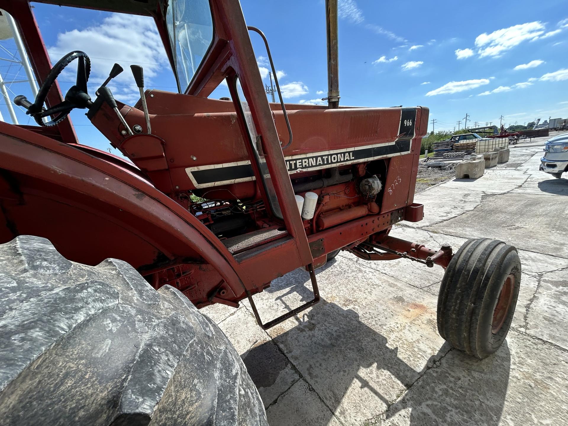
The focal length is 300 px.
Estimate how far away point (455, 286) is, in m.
1.743
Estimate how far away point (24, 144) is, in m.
0.945
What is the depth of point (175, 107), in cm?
148.9
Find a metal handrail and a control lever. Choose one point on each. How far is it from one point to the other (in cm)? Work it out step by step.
Metal handrail: at (275, 82), depth ≈ 140.1 cm
Control lever: at (141, 88), depth ≈ 115.8 cm
Offset in the image plane ≈ 52.9 cm
Depth offset = 140.1 − 115.8 = 24.3 cm
Distance = √(offset in the image plane² + depth offset²) = √(52.9² + 24.3²) = 58.2 cm
